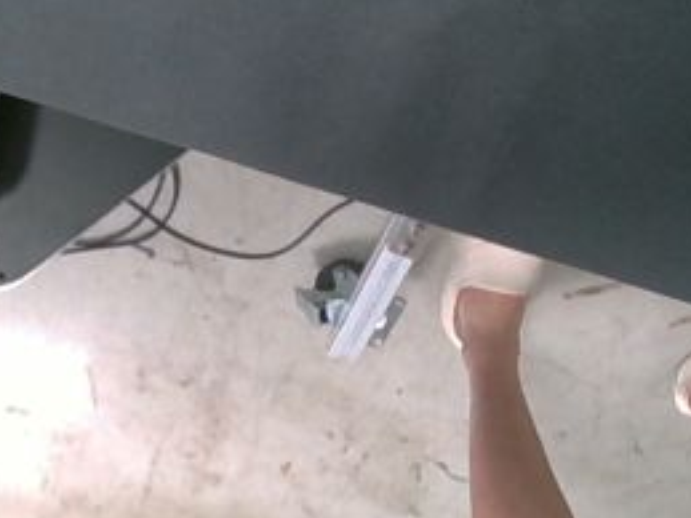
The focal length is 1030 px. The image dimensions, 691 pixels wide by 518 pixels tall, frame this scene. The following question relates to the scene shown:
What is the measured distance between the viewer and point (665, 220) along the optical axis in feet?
0.756

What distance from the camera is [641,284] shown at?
0.795 feet

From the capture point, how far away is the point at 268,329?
1521 mm

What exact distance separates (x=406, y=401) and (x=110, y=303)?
0.477 meters

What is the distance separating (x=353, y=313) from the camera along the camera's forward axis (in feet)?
4.305

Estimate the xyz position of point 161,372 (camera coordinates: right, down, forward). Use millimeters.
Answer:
(-289, 178, 1591)

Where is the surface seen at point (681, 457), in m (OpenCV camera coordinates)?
(0.528, 0.317, 1.681)

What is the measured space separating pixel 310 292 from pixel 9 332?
0.494m

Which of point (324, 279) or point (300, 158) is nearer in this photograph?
point (300, 158)

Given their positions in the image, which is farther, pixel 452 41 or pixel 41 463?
pixel 41 463

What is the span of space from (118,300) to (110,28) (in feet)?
4.368

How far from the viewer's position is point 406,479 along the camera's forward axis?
5.641 ft

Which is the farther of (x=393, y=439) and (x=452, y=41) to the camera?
(x=393, y=439)

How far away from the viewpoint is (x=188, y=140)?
22.2 centimetres

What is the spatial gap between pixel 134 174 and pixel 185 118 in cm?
74.1

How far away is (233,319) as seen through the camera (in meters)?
1.512

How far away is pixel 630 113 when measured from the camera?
0.700 ft

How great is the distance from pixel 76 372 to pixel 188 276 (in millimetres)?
289

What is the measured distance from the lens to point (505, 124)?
216 millimetres

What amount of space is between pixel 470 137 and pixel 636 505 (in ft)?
5.477

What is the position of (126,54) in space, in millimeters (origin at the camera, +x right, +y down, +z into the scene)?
(-45, -42, 209)

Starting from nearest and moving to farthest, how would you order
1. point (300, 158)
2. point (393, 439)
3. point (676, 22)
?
point (676, 22)
point (300, 158)
point (393, 439)

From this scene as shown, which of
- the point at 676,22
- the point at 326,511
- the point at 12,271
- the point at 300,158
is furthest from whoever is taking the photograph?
the point at 326,511
